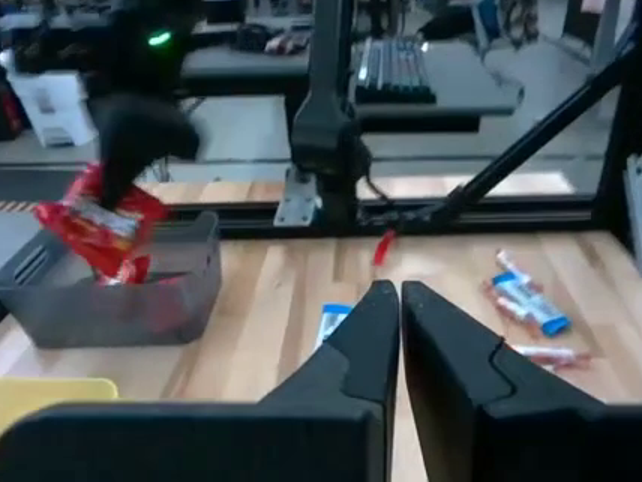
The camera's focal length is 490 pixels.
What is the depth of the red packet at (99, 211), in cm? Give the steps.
Actual size ≈ 6.8 cm
Endpoints: (70, 187), (140, 246)
Size in pixels = √((140 - 70)² + (246 - 187)²) = 92 px
Depth = focal length · actual size / size in pixels = 490 · 6.8 / 92 = 36.2 cm
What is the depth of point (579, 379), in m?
0.433
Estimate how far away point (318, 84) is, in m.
0.566
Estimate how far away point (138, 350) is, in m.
0.482
